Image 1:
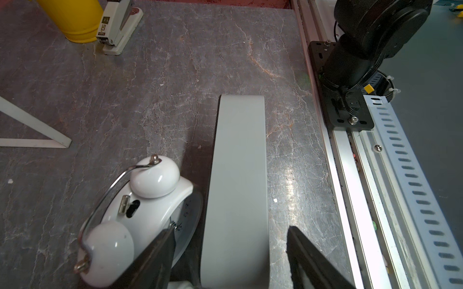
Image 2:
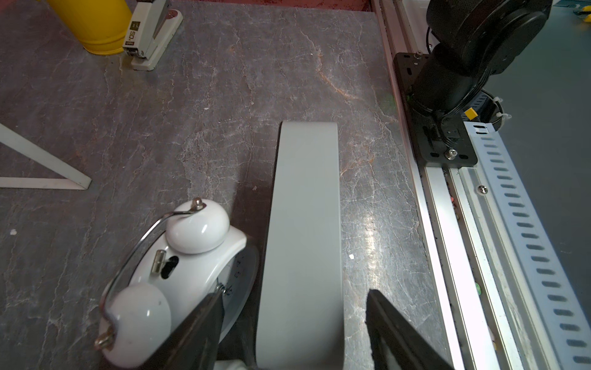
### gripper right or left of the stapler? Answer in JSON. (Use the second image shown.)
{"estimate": "right"}

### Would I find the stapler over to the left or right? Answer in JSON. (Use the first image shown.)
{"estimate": "left"}

